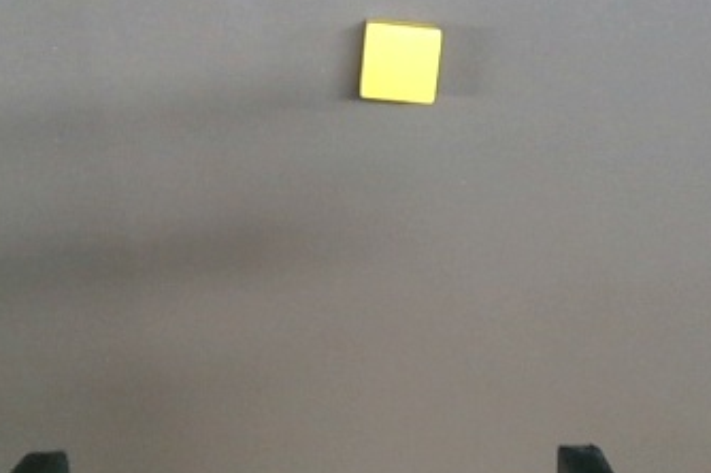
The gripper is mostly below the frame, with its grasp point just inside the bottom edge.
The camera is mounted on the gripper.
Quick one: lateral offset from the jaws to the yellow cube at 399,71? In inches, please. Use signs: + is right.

1.3

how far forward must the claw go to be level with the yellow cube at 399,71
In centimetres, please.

38.9

